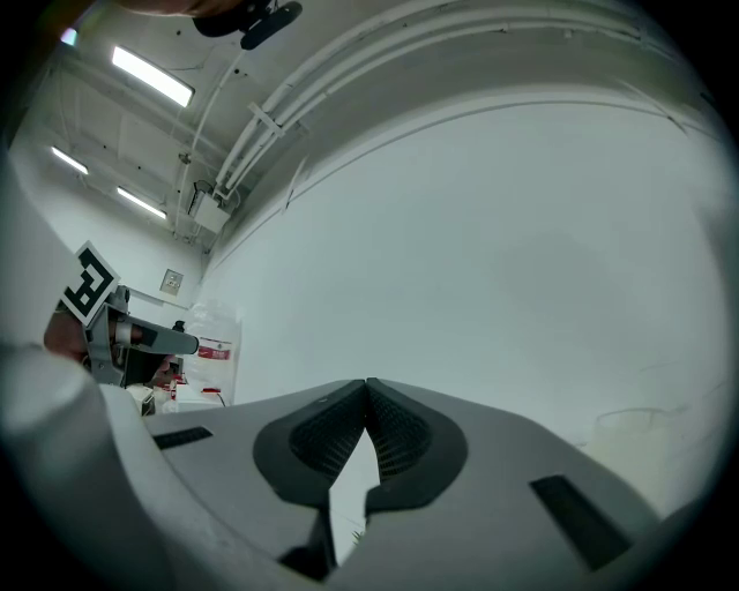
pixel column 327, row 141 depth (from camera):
140.7 centimetres
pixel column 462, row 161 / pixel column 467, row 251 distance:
34.7 centimetres
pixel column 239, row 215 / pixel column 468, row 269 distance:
367.2 centimetres
